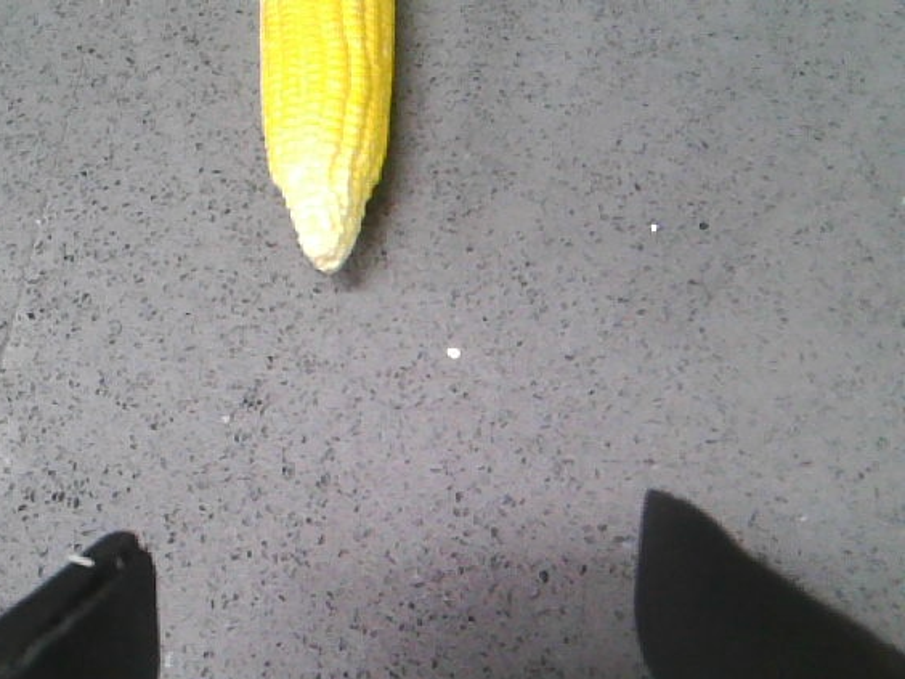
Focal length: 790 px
Estimate how far from the lens the corn at (324, 48) is. 264 millimetres
how much left or right till im lined up with the corn at (324, 48) Left: 25 millimetres
Teleop check: in the wrist view, should I jog up or down to line up with the corn at (324, 48), and how far? Up: 77 millimetres
